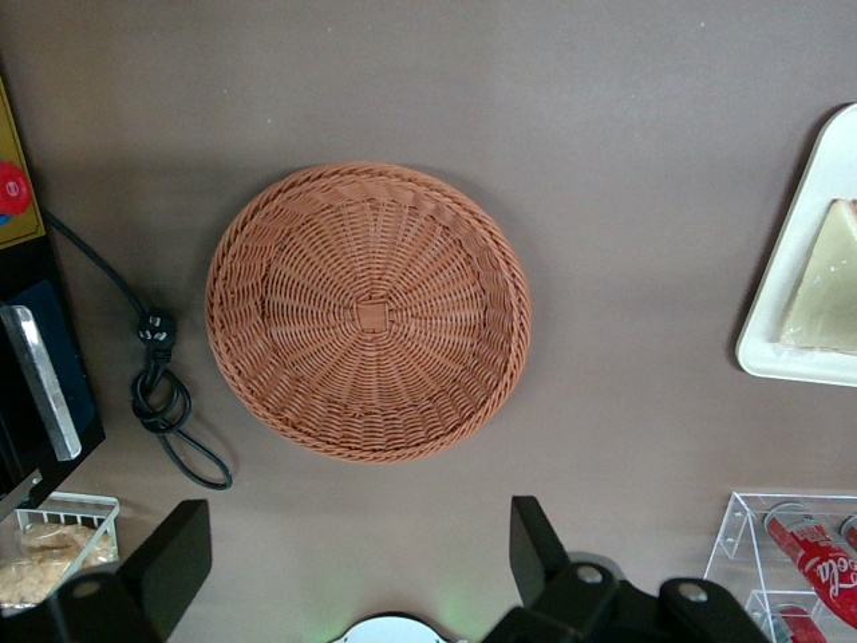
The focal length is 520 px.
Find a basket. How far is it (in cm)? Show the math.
Location: (367, 295)
Edges: (206, 312), (529, 312)
Size in pixels = 529 - 206 = 323 px
Real size: about 28.9 cm
Distance = focal length * real size / size in pixels = 520 * 28.9 / 323 = 46.5 cm
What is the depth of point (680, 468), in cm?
60.0
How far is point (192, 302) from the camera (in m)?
0.522
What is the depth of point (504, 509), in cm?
62.6
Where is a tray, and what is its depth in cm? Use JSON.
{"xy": [828, 180], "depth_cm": 47.0}
